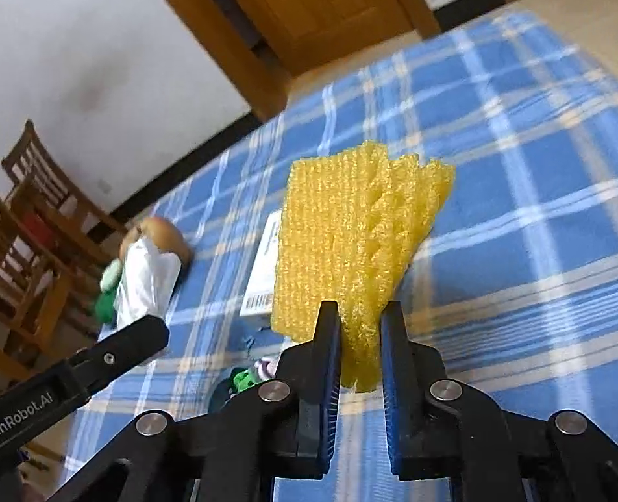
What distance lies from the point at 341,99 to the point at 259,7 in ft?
6.217

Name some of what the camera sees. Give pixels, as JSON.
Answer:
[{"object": "yellow foam net", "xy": [360, 233]}]

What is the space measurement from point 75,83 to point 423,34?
1.811 meters

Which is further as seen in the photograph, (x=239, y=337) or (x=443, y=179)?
(x=239, y=337)

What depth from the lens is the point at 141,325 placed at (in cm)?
18.4

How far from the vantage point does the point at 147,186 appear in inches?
89.11

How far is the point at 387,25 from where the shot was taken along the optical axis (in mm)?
1748

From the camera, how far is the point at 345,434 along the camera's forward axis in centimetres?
18.3

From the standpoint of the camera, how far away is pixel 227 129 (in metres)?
1.986

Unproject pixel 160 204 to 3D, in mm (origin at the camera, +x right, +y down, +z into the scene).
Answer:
(-210, -60, 537)

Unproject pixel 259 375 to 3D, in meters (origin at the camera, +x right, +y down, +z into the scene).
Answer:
(-0.028, 0.069, 0.215)

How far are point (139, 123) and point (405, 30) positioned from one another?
4.835 ft

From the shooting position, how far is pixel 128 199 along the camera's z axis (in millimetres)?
2353

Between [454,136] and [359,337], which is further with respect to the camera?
[454,136]

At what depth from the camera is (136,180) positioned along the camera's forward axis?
224.8 cm

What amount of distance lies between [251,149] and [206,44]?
1521mm

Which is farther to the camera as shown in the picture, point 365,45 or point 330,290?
point 365,45

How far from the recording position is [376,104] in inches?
13.67
